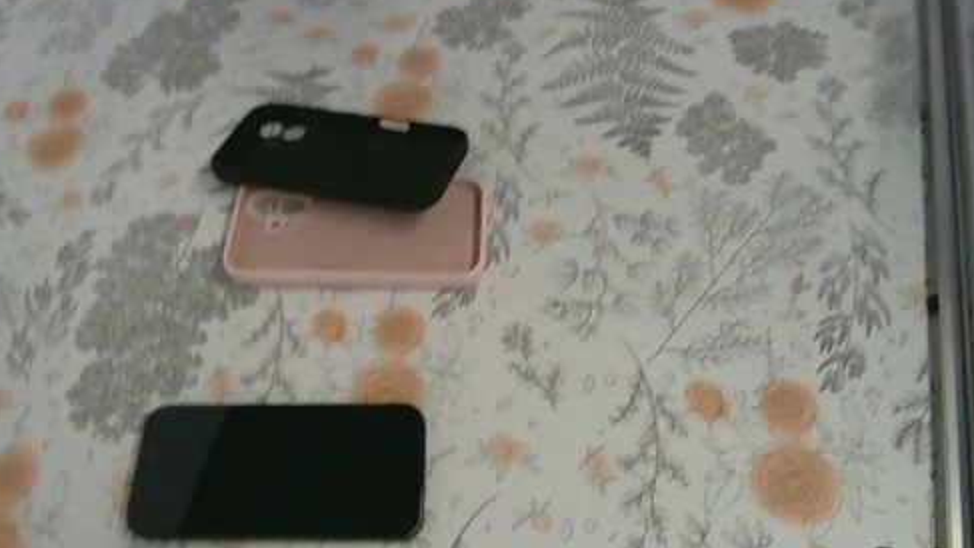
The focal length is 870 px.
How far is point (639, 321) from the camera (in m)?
0.466
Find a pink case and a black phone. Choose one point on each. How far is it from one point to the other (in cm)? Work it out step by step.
Pink case: at (303, 243), depth ~ 51.6 cm
Black phone: at (297, 473), depth ~ 43.3 cm
Difference across the image ~ 12.0 cm
Depth difference = 51.6 - 43.3 = 8.3 cm
Straight-line distance = sqrt(difference across the image**2 + depth difference**2) = sqrt(12.0**2 + 8.3**2) = 14.6 cm
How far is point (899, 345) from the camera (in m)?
0.443
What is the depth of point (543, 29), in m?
0.600
